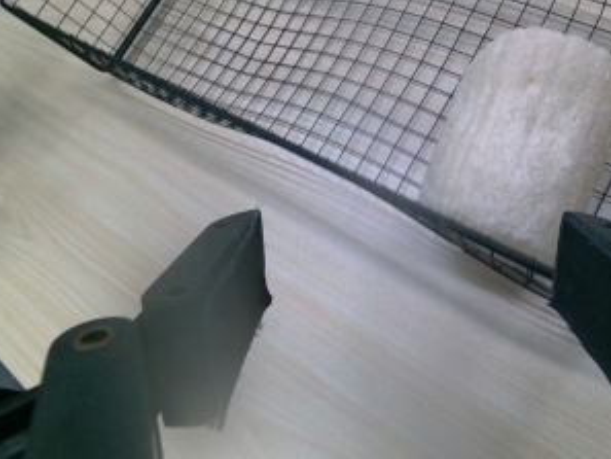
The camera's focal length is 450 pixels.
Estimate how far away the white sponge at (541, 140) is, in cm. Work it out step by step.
Actual size ≈ 6.0 cm
Edges: (451, 101), (601, 167)
Size in the image = √((601 - 451)² + (167 - 101)²) = 164 px
Distance = focal length · actual size / size in the image = 450 · 6.0 / 164 = 16.5 cm
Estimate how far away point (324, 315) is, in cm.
22.8
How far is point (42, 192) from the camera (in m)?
0.32
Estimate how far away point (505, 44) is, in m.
0.17
